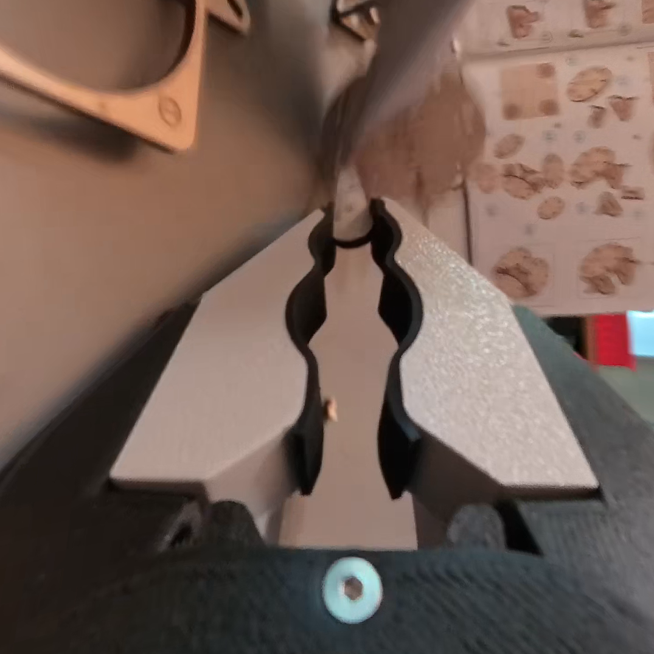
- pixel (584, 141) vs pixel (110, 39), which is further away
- In terms of distance to the camera, between pixel (584, 141) and pixel (110, 39) the larger belongs to pixel (584, 141).
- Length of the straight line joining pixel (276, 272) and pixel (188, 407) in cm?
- A straight line from pixel (276, 272) to pixel (188, 407) would be 3.6 cm long.
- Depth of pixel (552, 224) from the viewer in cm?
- Seen from the camera, pixel (552, 224) lies at a depth of 31.9 cm.
